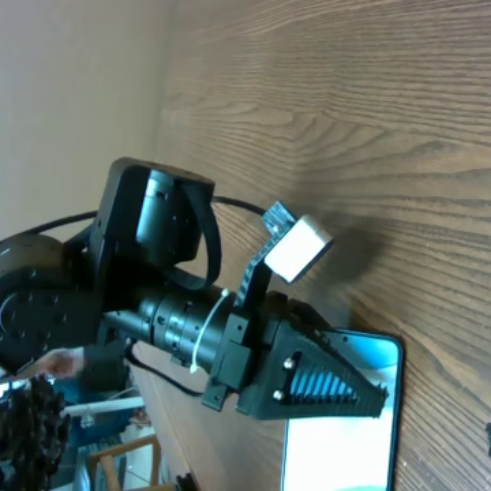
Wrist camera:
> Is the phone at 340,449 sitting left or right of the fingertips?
right
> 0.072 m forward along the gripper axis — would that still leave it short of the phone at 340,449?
yes
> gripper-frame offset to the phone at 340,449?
right 0.038 m; down 0.201 m; forward 0.161 m
